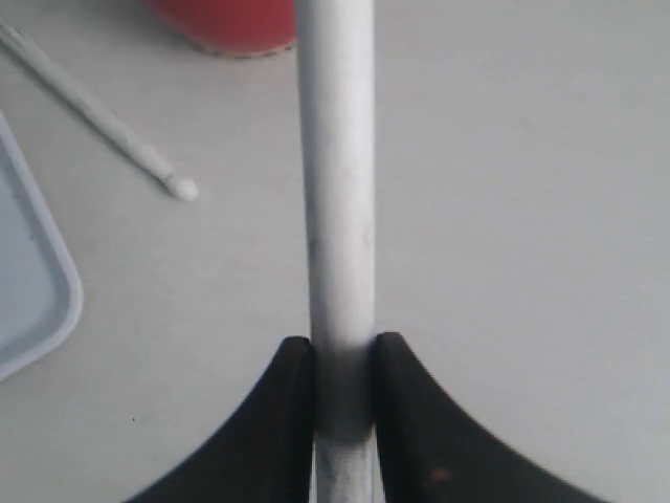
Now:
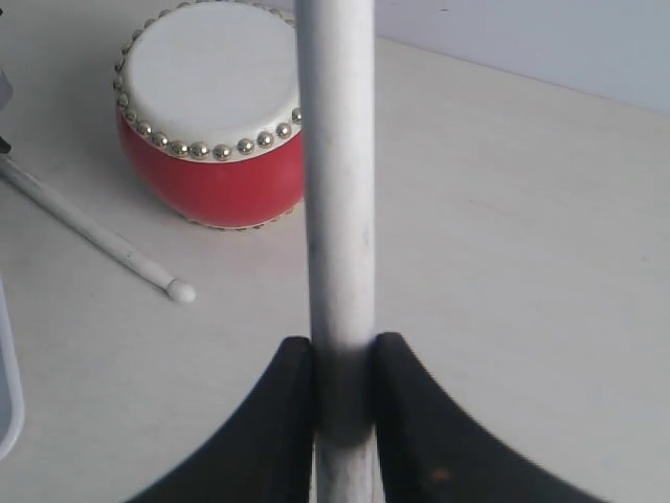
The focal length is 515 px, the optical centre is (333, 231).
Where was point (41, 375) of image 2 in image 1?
[89, 245]
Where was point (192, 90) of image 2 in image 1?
out of view
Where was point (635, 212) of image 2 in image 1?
out of view
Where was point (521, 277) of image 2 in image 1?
[616, 69]
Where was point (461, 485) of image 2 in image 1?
on the gripper
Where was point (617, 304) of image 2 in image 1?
out of view
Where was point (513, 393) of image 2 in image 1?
[610, 205]
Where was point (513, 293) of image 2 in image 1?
[607, 91]
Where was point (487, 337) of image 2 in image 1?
[576, 147]
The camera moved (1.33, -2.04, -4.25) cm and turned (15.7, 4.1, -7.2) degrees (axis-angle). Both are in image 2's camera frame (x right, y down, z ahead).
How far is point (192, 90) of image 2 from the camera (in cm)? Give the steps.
Match in image 1: out of view, so can't triangulate
Depth by eye ≈ 29.2 cm
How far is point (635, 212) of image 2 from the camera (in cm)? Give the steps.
Match in image 1: out of view, so can't triangulate
Depth by eye ≈ 39.6 cm
